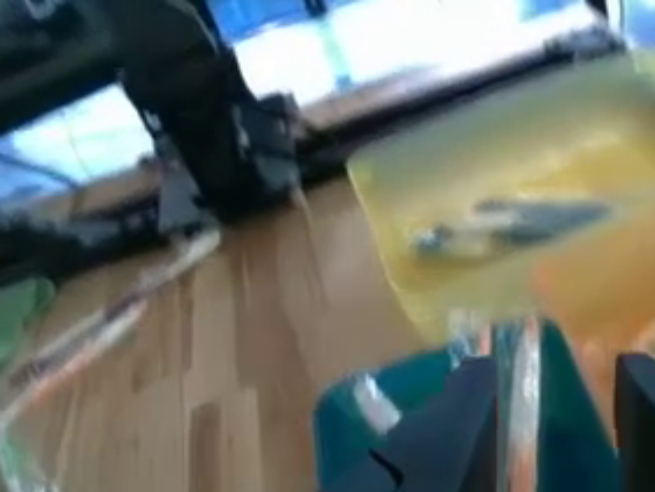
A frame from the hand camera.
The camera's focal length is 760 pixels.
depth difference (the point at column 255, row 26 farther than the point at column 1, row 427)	312.7cm.
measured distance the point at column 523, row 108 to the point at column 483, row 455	52.8cm.
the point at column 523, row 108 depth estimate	57.3cm.
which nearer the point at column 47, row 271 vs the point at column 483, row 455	The point at column 483, row 455.
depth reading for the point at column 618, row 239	40.3cm.
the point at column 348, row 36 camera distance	329.9cm.
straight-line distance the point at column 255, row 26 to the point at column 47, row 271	314.8cm.
